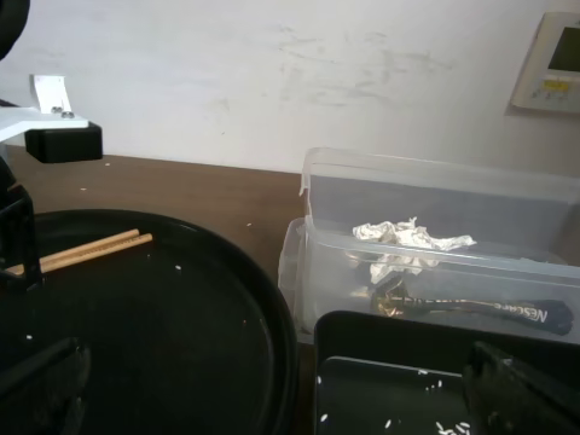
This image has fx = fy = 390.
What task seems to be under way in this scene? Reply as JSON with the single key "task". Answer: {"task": "clearing up a used meal tray and sorting the rubbish"}
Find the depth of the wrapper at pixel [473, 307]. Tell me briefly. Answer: 306 millimeters or so.
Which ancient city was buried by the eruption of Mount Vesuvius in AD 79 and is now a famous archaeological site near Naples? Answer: The city was Pompeii.
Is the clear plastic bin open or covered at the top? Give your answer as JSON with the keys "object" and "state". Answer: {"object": "clear plastic bin", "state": "open"}
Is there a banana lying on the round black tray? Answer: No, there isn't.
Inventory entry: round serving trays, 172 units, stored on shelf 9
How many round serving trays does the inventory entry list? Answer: The entry lists 172 units of round serving trays.
